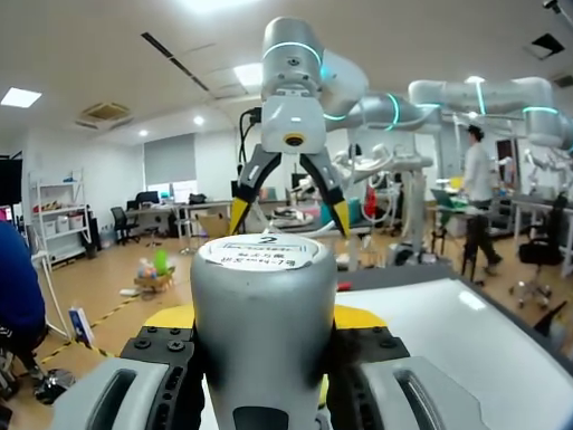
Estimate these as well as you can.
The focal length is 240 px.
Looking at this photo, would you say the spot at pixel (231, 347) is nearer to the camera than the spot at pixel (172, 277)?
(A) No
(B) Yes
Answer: B
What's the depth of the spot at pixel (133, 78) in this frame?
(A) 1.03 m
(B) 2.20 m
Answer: B
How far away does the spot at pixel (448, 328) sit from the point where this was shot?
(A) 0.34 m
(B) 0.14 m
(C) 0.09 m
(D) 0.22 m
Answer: A
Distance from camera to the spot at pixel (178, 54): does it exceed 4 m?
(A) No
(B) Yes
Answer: A
